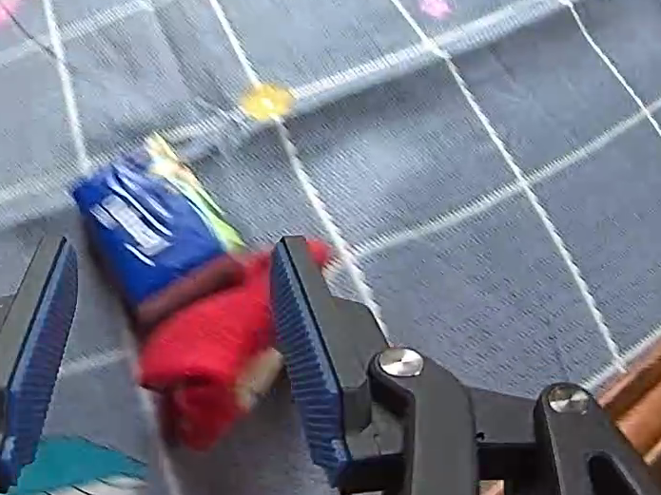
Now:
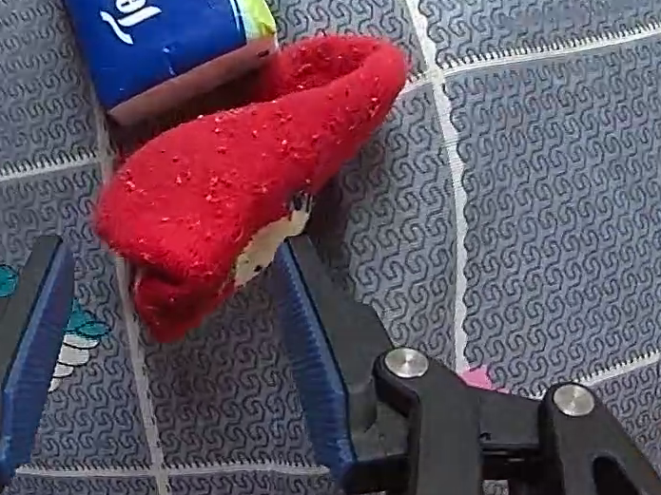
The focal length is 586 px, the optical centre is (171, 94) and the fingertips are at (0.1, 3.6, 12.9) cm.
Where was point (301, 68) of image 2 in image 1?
[262, 267]
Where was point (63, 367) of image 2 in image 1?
out of view
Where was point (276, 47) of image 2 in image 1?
[244, 260]
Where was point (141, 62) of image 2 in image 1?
[156, 275]
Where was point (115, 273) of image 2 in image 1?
[150, 420]
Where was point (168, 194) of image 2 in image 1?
[191, 342]
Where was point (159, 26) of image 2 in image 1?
[167, 251]
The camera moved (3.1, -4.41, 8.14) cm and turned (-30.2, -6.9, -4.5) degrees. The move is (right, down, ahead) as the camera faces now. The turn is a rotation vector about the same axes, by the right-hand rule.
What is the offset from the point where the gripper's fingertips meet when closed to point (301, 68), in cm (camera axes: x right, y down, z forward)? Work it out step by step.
In image 1: (262, 267)
Lens distortion: too large to triangulate
Depth ≈ 15.4 cm
Right of the camera = (x - centre x) · depth / focal length = (301 - 171) · 15.4 / 586 = 3.4 cm
Down from the camera = (y - centre y) · depth / focal length = (68 - 94) · 15.4 / 586 = -0.7 cm
Offset = (right, down, depth) - fingertips = (3.4, -0.7, 15.4) - (0.1, 3.6, 12.9) = (3.3, -4.3, 2.5) cm
Between the fingers? no
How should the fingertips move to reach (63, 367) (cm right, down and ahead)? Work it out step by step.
In image 1: out of view, so can't triangulate
Depth ≈ 17.3 cm
Right of the camera ≈ -3.5 cm
Down from the camera ≈ 8.9 cm
Offset = (right, down, depth) - fingertips = (-3.5, 8.9, 17.3) - (0.1, 3.6, 12.9) = (-3.6, 5.3, 4.4) cm
Between the fingers? no
